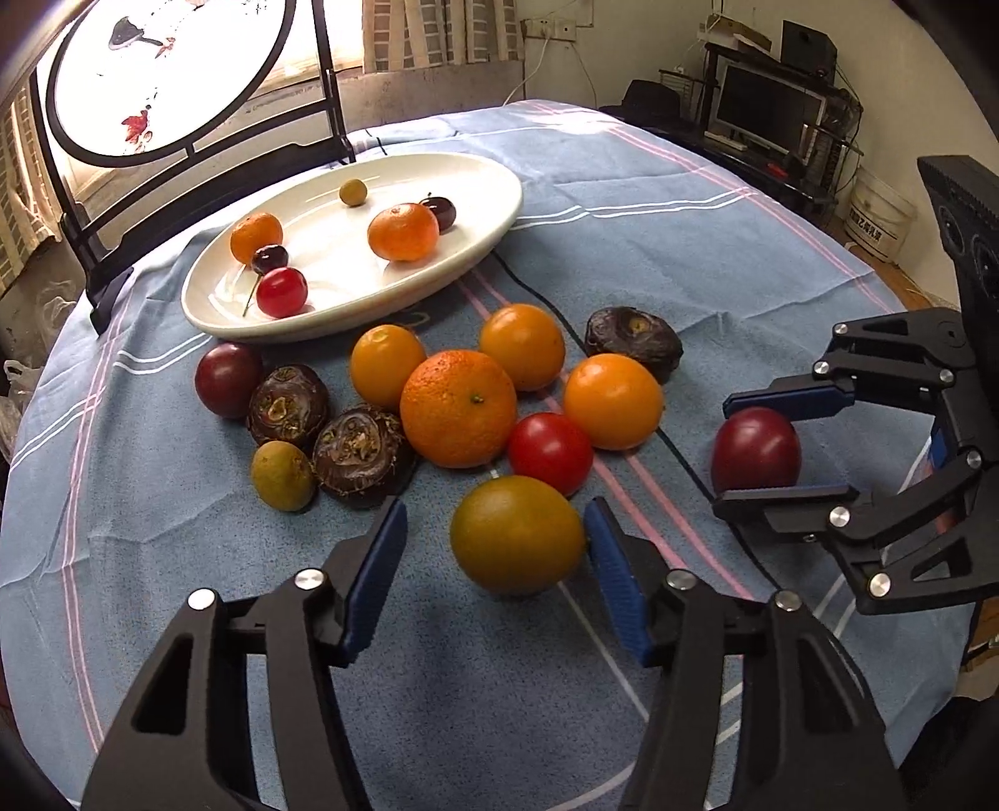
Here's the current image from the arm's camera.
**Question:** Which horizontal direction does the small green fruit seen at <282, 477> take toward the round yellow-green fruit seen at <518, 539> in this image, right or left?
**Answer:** right

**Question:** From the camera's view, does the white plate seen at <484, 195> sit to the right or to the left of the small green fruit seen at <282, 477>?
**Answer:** right

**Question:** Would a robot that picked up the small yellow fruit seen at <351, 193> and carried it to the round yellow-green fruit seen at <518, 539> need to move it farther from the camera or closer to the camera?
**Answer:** closer

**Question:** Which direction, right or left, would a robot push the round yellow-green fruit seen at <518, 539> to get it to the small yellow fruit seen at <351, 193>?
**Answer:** left

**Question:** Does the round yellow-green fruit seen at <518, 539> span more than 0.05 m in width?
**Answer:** No.

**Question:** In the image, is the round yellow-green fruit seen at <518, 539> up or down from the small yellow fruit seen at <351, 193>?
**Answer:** down

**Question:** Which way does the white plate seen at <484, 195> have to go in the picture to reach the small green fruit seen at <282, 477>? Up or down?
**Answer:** down

